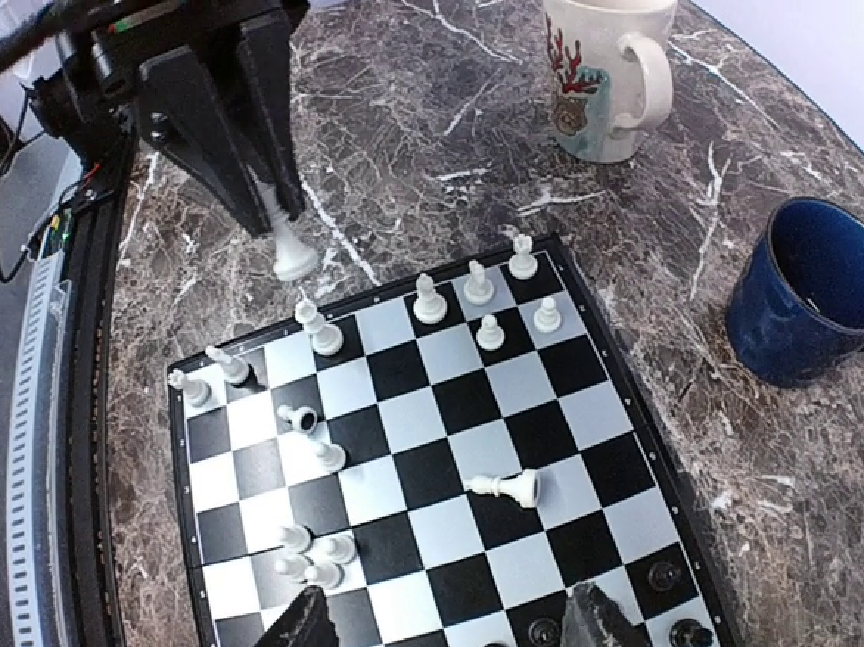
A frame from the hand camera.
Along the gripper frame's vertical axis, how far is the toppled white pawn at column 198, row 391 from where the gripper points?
6.0 cm down
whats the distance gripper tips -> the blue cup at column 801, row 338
approx 22.7 cm
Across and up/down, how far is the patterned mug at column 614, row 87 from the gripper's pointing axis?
11.0 cm right / 12.2 cm up
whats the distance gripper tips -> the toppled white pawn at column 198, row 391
approx 25.7 cm
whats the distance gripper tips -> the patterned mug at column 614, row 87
approx 32.7 cm
